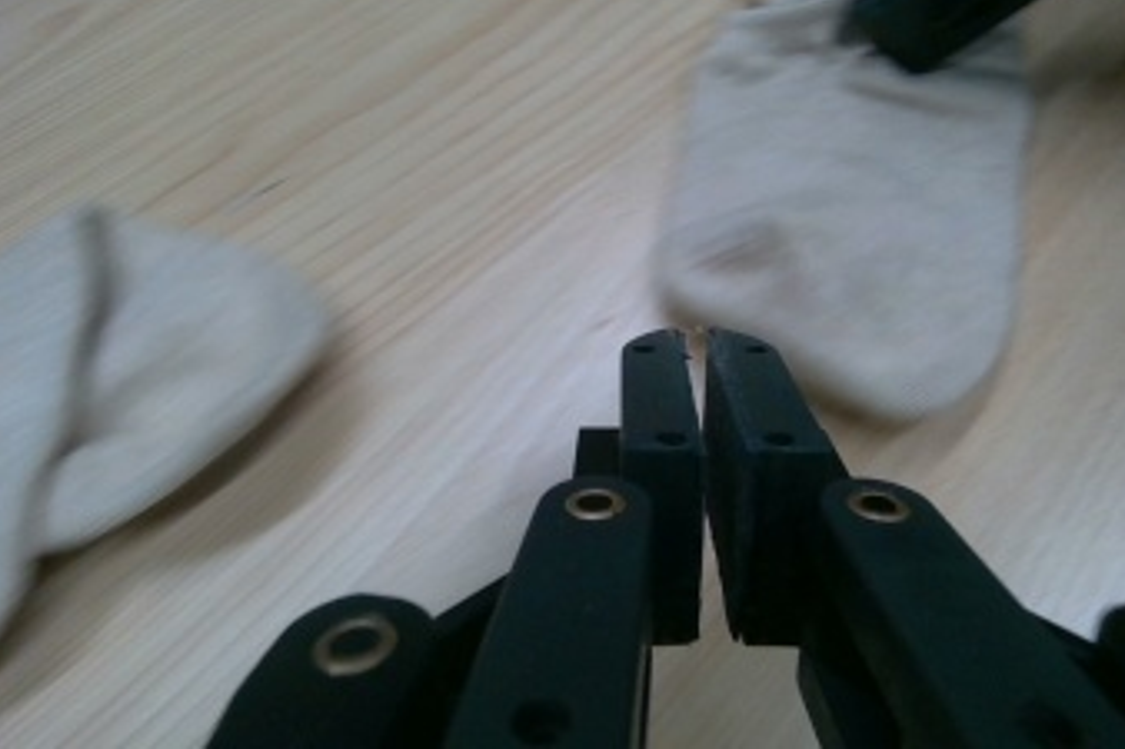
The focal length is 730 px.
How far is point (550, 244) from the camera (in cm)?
17.1
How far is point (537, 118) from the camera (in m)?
0.193
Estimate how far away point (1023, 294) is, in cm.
15.9
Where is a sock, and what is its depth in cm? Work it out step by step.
Position in the image: (840, 241)
Opposite edges: (686, 140), (1016, 218)
Size in the image = sqrt((1016 - 686)^2 + (218 - 140)^2) = 339 px
Physical size: about 8.1 cm
Depth = focal length * physical size / size in the image = 730 * 8.1 / 339 = 17.4 cm
